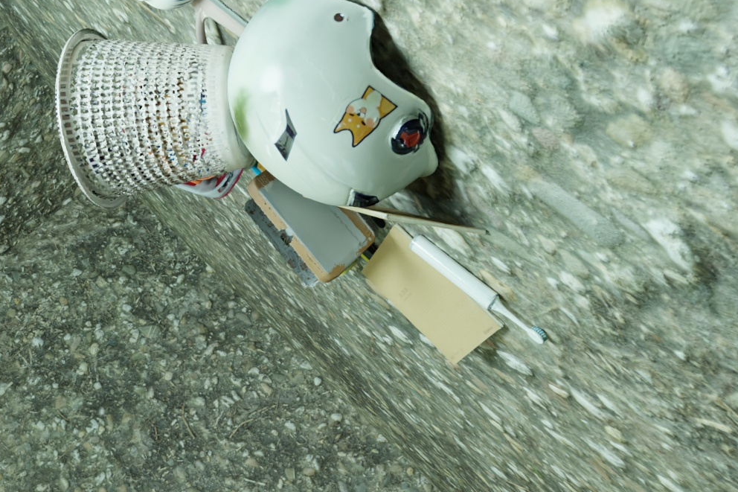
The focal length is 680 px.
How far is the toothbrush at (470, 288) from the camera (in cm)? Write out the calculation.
Opposite edges: (412, 238), (542, 342)
Real size parallel to the image plane: about 22.6 cm
Size in pixels = sqrt((542 - 412)^2 + (342 - 238)^2) = 166 px
Distance = focal length * real size / size in pixels = 680 * 22.6 / 166 = 92.6 cm
